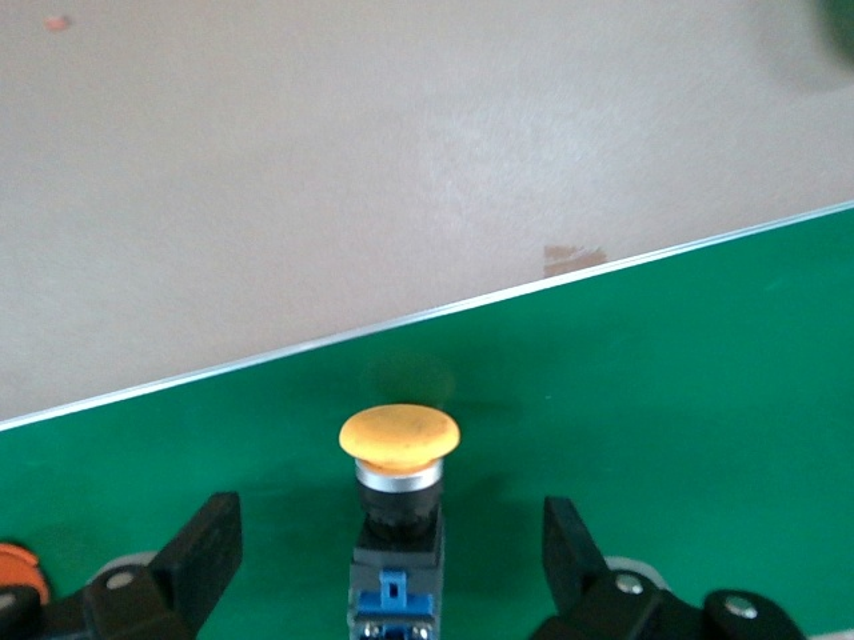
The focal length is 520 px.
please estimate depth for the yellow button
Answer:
15.9 centimetres
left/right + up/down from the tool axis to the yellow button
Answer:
Right 0.2 centimetres; up 2.3 centimetres
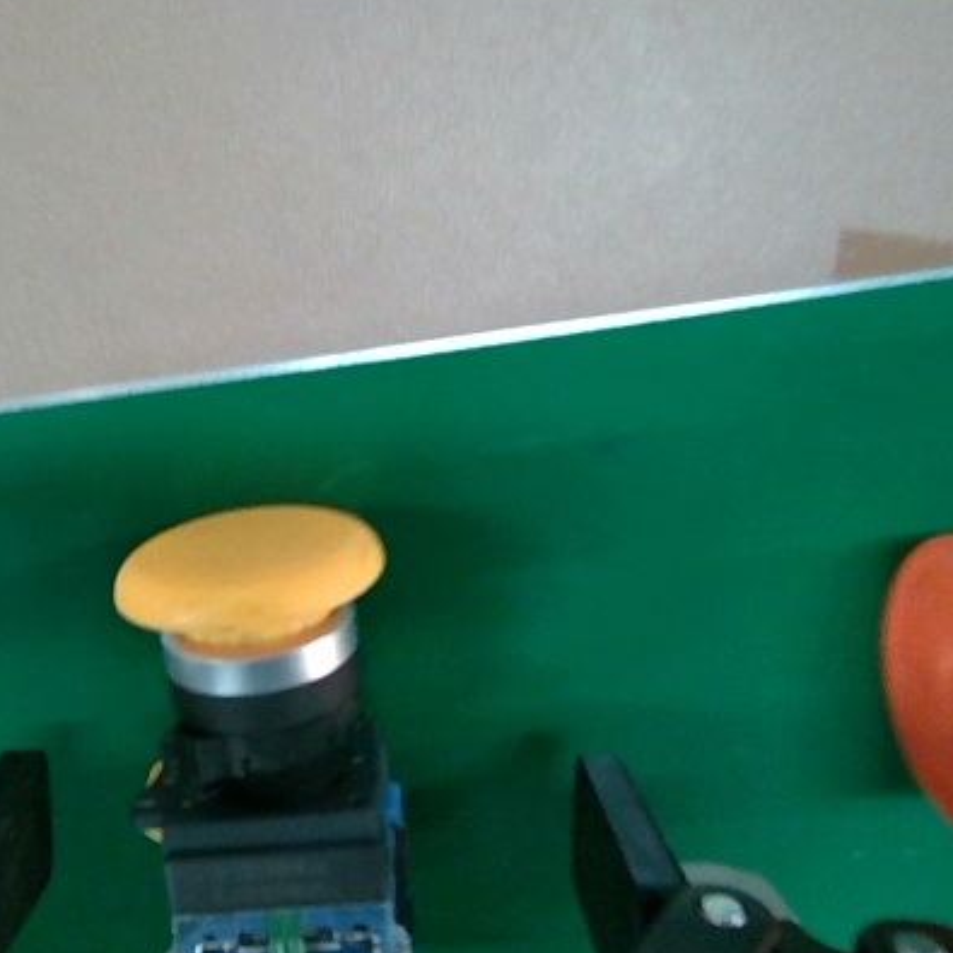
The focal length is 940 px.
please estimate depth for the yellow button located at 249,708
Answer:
13.9 centimetres
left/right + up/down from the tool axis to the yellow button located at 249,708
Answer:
Left 0.9 centimetres; up 2.3 centimetres
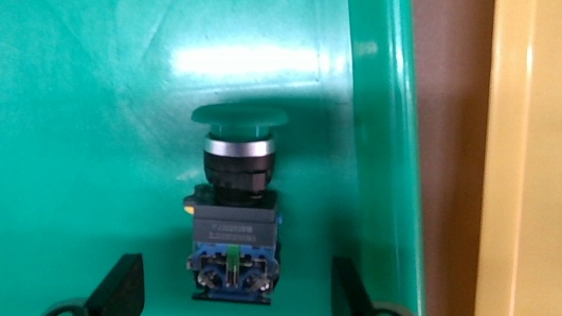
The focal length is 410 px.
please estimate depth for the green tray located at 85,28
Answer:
18.8 centimetres
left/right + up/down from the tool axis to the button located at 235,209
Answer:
Left 0.2 centimetres; up 2.7 centimetres
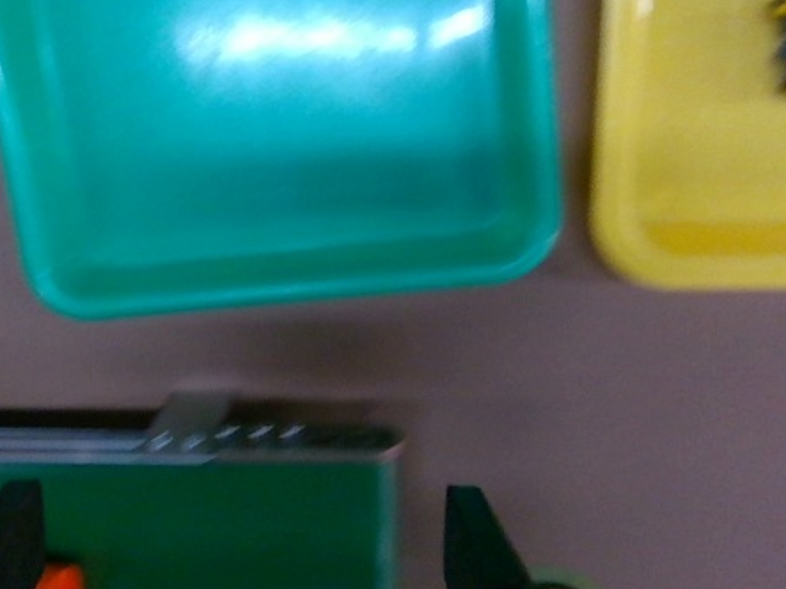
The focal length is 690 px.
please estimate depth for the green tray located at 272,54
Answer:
32.2 centimetres
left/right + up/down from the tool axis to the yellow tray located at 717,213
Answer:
Right 20.9 centimetres; up 6.0 centimetres
